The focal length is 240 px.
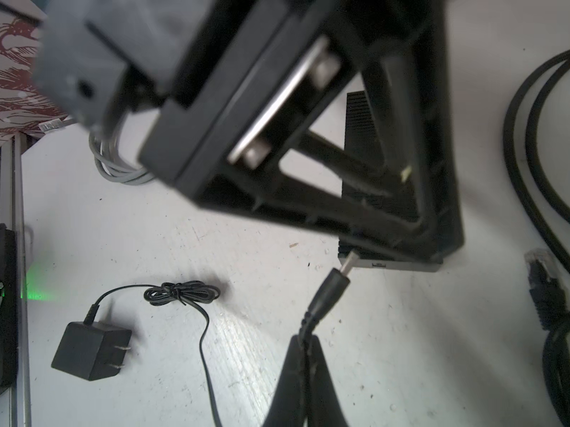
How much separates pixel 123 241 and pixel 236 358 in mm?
185

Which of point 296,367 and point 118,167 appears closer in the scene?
point 296,367

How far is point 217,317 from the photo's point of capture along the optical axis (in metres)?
0.211

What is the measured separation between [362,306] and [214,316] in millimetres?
125

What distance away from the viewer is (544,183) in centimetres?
14.8

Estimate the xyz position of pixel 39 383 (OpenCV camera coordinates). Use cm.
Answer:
(-23.6, 15.4, 25.7)

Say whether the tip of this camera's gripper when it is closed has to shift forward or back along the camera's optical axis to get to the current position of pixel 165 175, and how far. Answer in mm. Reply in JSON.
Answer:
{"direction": "back", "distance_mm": 41}

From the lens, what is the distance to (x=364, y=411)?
15.2 centimetres

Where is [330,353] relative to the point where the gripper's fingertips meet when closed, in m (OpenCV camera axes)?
(0.025, 0.044, 0.076)

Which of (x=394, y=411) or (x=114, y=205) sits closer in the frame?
(x=394, y=411)

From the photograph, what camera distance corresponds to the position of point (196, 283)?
0.223 metres

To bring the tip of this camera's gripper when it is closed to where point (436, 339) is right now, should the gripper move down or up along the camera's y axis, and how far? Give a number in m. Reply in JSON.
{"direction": "down", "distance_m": 0.028}

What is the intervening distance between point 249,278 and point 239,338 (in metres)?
0.045

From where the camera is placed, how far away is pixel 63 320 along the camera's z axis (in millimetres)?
275

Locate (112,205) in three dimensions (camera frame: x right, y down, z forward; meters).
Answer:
(-0.209, -0.009, 0.313)

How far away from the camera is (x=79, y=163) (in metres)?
0.372

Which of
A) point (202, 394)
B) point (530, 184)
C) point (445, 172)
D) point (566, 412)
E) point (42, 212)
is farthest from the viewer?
point (42, 212)

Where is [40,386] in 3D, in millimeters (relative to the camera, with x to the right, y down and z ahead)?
(-234, 156, 256)

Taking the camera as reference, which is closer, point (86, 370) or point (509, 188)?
point (509, 188)

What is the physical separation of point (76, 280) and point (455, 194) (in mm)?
366

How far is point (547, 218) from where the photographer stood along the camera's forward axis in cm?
14.7

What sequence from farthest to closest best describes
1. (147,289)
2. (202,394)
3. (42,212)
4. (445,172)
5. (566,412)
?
(42,212) → (147,289) → (202,394) → (566,412) → (445,172)

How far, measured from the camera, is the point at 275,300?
198mm

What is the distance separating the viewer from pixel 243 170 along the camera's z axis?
5.4 cm

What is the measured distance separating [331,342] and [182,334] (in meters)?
0.132

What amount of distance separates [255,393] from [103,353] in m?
0.133

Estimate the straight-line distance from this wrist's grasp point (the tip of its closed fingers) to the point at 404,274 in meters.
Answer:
0.110
